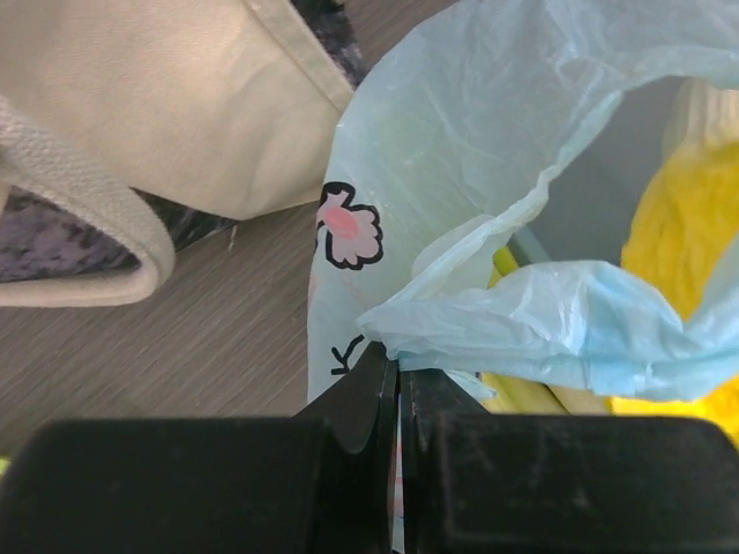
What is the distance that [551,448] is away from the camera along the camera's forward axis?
0.032m

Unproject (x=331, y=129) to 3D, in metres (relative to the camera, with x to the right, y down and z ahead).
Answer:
(-0.022, -0.088, 0.299)

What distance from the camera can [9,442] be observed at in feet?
1.244

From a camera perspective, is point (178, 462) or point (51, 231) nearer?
point (178, 462)

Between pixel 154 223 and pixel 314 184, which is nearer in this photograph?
pixel 154 223

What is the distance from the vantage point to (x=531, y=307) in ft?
0.305

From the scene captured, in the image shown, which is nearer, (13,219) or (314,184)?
(13,219)

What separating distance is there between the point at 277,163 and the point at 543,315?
0.704 feet

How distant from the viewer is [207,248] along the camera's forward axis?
0.385m

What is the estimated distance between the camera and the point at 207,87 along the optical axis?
0.201 metres

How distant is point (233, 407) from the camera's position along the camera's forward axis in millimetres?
367

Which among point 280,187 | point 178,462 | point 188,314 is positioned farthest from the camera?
point 188,314

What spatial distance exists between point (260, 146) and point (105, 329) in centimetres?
21.8

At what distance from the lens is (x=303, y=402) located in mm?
362

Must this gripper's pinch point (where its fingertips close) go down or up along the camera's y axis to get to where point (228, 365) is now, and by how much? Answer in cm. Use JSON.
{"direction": "down", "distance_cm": 4.6}

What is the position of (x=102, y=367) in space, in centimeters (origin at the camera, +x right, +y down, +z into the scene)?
(-19.6, 6.7, 38.0)

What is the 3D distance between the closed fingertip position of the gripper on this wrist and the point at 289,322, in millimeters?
232

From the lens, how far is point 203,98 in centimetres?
20.2

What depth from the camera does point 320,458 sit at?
0.125 ft

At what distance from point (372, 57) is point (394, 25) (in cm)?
3.1

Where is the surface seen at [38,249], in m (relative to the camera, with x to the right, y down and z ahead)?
(-0.107, -0.009, 0.170)

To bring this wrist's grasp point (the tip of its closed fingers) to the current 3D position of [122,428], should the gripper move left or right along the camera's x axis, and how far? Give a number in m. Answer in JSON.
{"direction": "left", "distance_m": 0.025}

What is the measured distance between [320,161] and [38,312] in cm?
25.1

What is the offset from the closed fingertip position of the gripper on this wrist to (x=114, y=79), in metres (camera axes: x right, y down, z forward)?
(-0.090, -0.083, 0.018)

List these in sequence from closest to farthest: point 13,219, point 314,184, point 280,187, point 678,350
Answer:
point 678,350, point 13,219, point 280,187, point 314,184

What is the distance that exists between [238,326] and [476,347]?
298 millimetres
